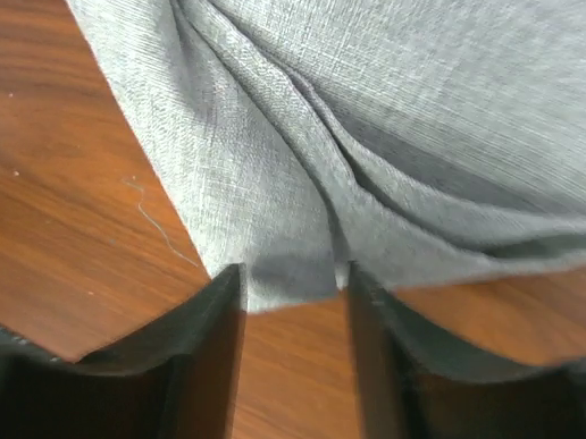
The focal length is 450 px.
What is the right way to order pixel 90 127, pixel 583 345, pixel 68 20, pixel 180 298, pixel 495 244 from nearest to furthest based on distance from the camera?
pixel 495 244
pixel 583 345
pixel 68 20
pixel 90 127
pixel 180 298

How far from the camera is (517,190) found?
13.3 centimetres

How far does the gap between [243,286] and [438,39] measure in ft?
0.307

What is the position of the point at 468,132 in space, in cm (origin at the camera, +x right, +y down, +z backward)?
(5.2, -2.6, -13.1)

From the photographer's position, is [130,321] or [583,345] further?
[130,321]

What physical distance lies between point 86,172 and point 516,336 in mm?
198

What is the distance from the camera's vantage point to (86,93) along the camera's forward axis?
190 millimetres

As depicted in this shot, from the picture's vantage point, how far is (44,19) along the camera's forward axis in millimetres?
181

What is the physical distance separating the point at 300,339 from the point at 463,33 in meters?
0.143

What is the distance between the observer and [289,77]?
0.462 feet

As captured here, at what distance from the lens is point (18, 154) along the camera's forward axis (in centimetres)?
23.2

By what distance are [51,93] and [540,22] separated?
7.56 inches

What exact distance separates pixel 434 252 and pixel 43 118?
18.6 cm

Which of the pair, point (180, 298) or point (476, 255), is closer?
point (476, 255)

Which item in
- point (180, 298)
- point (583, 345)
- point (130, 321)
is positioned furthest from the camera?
point (130, 321)

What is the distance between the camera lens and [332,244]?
15.1cm

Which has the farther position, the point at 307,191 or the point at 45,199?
the point at 45,199

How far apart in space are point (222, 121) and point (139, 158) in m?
0.073

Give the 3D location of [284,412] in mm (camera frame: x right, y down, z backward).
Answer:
(-5, 103, -239)

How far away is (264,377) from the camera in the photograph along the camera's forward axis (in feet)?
0.759

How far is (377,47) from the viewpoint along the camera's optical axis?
13.1cm

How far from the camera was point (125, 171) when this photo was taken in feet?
0.665

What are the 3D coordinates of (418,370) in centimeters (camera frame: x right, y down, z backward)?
(1.8, 2.1, -6.3)
